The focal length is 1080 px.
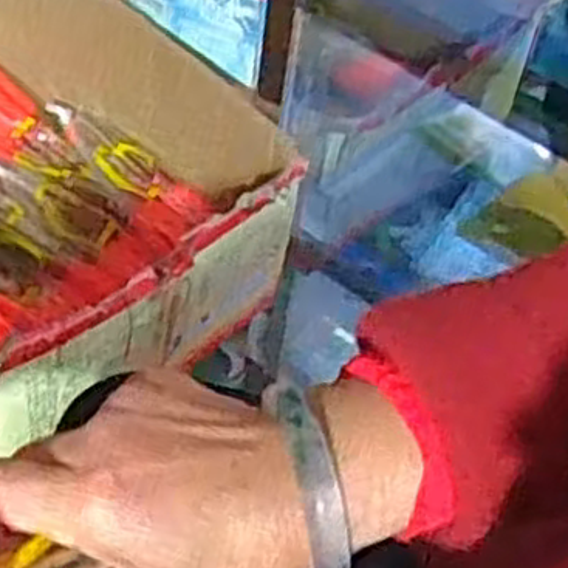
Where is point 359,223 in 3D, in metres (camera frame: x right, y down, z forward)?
(0.064, -0.052, 0.945)

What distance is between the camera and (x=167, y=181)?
0.857 meters

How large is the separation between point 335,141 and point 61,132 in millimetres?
257

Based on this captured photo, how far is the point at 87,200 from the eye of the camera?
86.0 cm

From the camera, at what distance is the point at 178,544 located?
1.092 feet

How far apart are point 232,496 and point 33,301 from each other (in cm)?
48.6

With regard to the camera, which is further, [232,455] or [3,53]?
[3,53]

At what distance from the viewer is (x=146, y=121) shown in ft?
2.965

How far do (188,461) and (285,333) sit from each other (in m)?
0.685

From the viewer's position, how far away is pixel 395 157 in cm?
92.4

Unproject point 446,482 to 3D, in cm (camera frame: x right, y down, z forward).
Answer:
(5.1, 6.3, 35.4)

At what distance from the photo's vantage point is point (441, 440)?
1.157ft

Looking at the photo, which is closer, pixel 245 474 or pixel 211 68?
pixel 245 474

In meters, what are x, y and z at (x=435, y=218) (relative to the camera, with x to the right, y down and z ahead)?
(0.130, -0.057, 0.961)

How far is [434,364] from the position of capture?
0.363 metres

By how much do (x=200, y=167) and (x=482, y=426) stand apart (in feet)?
1.797

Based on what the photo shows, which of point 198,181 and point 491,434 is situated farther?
point 198,181

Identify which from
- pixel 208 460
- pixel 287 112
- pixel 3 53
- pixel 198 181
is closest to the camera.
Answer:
pixel 208 460

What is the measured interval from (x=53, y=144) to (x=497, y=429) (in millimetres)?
626

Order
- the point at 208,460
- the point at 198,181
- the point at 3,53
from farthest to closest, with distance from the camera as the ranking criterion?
the point at 3,53, the point at 198,181, the point at 208,460

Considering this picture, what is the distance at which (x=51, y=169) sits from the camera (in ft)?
2.917

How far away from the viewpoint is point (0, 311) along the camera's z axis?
0.771m

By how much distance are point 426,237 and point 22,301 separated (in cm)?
36.8
